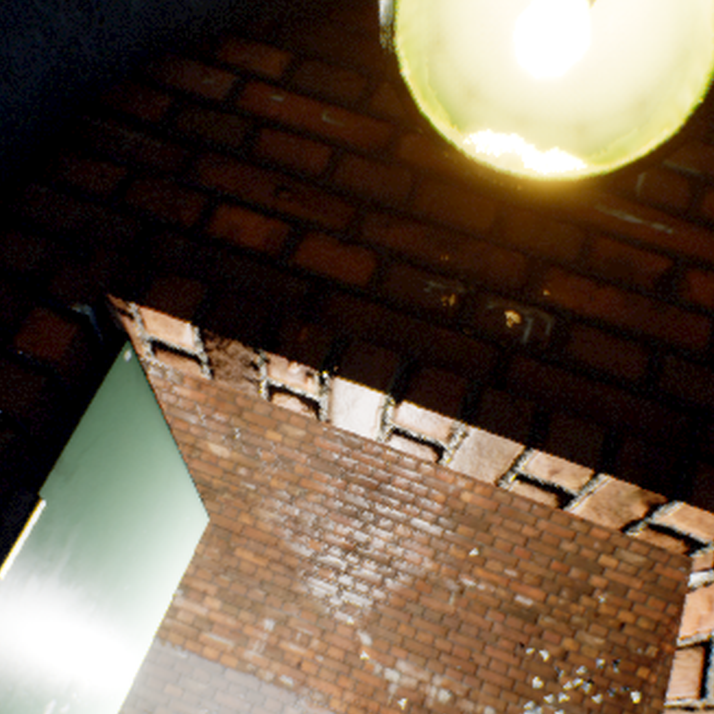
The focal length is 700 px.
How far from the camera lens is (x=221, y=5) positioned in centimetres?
148

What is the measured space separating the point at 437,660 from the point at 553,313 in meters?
4.80

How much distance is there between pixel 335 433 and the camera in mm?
5552

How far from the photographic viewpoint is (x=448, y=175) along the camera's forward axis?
139cm

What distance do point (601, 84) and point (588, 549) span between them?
479 cm

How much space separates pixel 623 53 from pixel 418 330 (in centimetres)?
50

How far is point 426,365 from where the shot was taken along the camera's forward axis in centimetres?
114

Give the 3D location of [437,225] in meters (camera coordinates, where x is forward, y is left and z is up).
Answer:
(1.32, -0.14, 0.22)

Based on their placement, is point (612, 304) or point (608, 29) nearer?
point (608, 29)

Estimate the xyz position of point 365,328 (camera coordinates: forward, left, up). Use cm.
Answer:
(120, -1, 4)

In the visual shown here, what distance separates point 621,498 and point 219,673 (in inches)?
194

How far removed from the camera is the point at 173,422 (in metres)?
5.79

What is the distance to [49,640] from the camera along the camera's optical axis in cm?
127

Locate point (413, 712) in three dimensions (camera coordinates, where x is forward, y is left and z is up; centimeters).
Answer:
(515, -45, -281)

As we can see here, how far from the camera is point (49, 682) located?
1.33 meters

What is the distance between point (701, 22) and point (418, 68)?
394mm

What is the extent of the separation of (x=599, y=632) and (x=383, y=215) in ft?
16.6

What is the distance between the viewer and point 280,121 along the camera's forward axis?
143 cm

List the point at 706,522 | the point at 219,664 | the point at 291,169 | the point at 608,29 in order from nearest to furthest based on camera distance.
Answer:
the point at 706,522 → the point at 608,29 → the point at 291,169 → the point at 219,664

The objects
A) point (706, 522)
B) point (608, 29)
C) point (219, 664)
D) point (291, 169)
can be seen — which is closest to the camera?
point (706, 522)

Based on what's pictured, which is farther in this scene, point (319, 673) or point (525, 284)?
point (319, 673)

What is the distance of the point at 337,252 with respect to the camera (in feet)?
4.20
